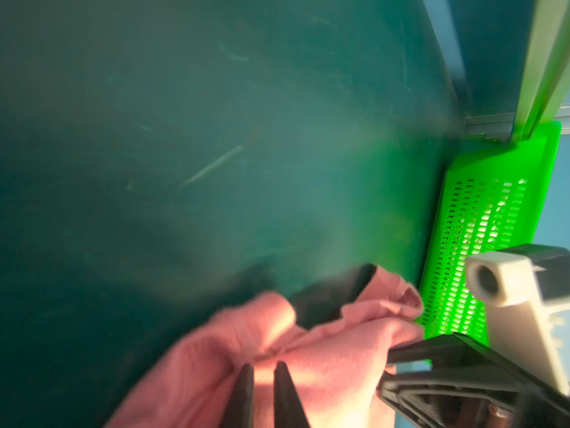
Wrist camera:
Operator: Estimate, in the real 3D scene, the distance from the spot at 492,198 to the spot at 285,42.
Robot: 36.1 centimetres
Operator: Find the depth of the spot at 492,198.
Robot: 33.4 centimetres
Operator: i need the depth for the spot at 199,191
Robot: 7.6 centimetres
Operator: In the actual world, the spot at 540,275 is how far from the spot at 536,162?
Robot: 22.1 centimetres
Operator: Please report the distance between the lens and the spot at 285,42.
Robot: 9.4 centimetres
